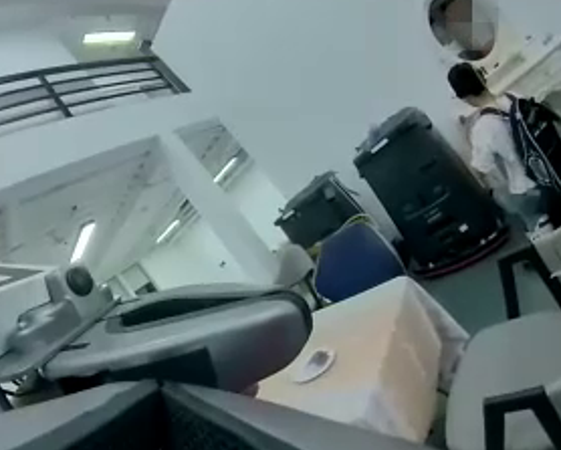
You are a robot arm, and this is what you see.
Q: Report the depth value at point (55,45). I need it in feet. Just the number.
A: 8.9
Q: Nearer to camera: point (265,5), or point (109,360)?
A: point (109,360)
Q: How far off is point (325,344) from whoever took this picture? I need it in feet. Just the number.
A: 3.4
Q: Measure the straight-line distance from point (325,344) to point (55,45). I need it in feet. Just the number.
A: 13.7
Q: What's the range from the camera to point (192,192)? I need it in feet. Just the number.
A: 9.2
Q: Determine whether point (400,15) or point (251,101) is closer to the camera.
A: point (400,15)
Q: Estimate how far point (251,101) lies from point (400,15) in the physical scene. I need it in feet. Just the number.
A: 5.2
